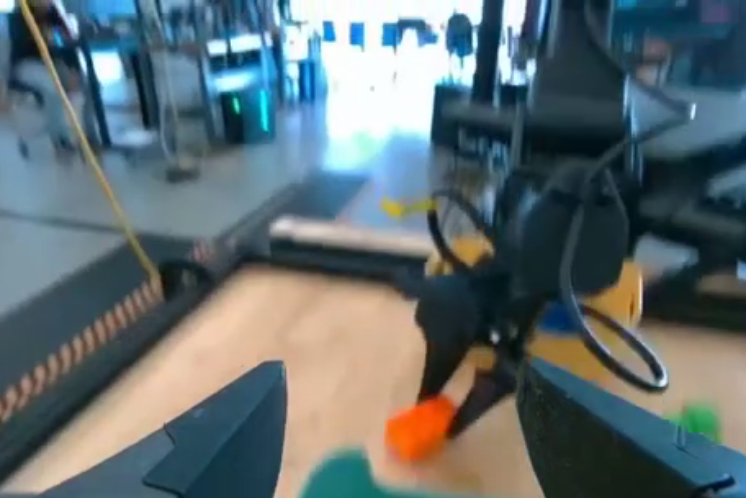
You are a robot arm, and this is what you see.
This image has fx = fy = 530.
- Guess the length of the orange block. I need it in metres. Digits only.
= 0.06
- What's the minimum gripper opening that fits around the orange block, in metres? Digits only.
= 0.04
- what depth is the orange block at
I need it in metres. Digits only.
= 0.42
